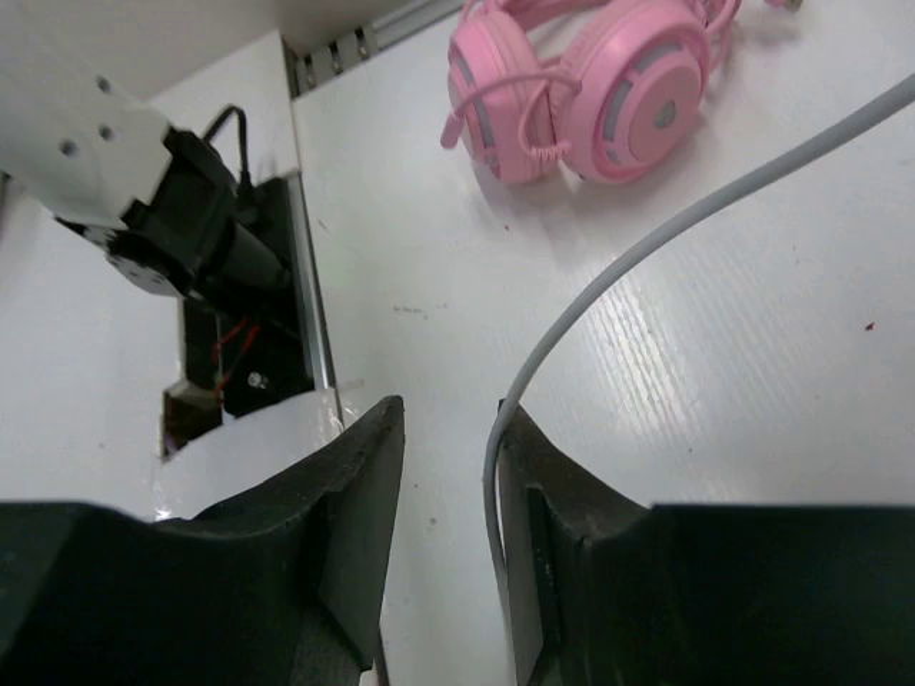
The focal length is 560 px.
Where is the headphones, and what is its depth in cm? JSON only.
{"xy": [605, 107], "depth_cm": 29.9}
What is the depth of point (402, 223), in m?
0.420
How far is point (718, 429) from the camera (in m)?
0.293
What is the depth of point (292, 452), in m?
0.374
